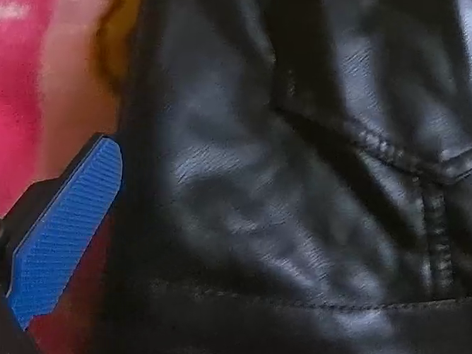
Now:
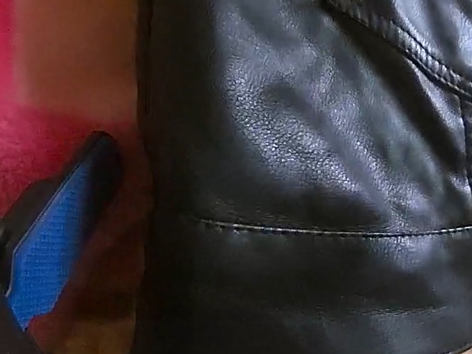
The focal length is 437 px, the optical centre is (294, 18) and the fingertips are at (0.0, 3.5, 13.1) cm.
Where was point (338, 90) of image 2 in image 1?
[282, 179]
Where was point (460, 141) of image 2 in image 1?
[416, 222]
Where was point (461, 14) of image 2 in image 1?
[425, 97]
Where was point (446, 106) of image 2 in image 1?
[403, 189]
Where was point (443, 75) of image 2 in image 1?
[398, 160]
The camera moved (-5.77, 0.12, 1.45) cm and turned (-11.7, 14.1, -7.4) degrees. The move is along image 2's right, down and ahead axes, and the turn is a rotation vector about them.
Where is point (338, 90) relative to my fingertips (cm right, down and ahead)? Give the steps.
Match in image 1: (282, 179)
Lens distortion: small
Without the rotation = (282, 179) rotated by (11.7, -14.1, 7.4) degrees = (160, 78)
Parallax in x = 160 - 338 = -178 px
Pixels from centre = 160 - 294 = -134 px
Depth = (focal length * move right - pixels from centre * move ahead) / parallax = (437 * (-5.77) - (-134) * 1.45) / (-178) = (-2521.49 - (-194.3)) / (-178) = -2327.19 / (-178) = 13.1 cm
Right of the camera = (x - centre x) * depth / focal length = (338 - 294) * 13.1 / 437 = 1.3 cm
Down from the camera = (y - centre y) * depth / focal length = (90 - 18) * 13.1 / 437 = 2.2 cm
Offset = (right, down, depth) - fingertips = (1.3, 2.2, 13.1) - (0.0, 3.5, 13.1) = (1.3, -1.3, 0.0) cm
Between the fingers? maybe
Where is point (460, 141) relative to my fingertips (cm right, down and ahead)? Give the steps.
Match in image 1: (416, 222)
Lens distortion: large, but it mostly cancels out here
Without the rotation = (416, 222) rotated by (11.7, -14.1, 7.4) degrees = (282, 123)
Parallax in x = 282 - 460 = -178 px
Pixels from centre = 282 - 294 = -12 px
Depth = (focal length * move right - pixels from centre * move ahead) / parallax = (437 * (-5.77) - (-12) * 1.45) / (-178) = (-2521.49 - (-17.4)) / (-178) = -2504.09 / (-178) = 14.1 cm
Right of the camera ≈ 5.8 cm
Down from the camera ≈ 4.3 cm
Offset = (right, down, depth) - fingertips = (5.8, 4.3, 14.1) - (0.0, 3.5, 13.1) = (5.8, 0.8, 1.0) cm
Between the fingers? no
